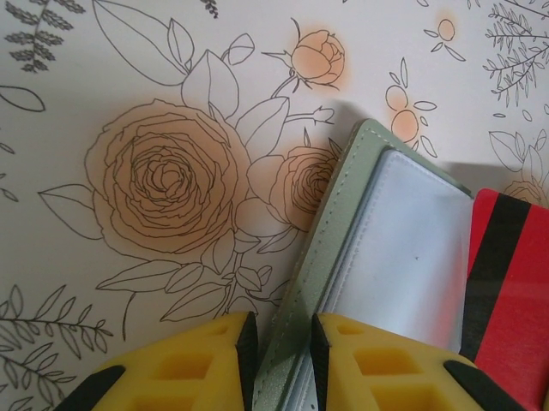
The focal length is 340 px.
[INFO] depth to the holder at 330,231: 96 mm
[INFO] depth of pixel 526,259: 110 mm
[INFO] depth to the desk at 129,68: 80 mm
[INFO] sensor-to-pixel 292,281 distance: 94 mm
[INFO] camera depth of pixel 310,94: 101 mm
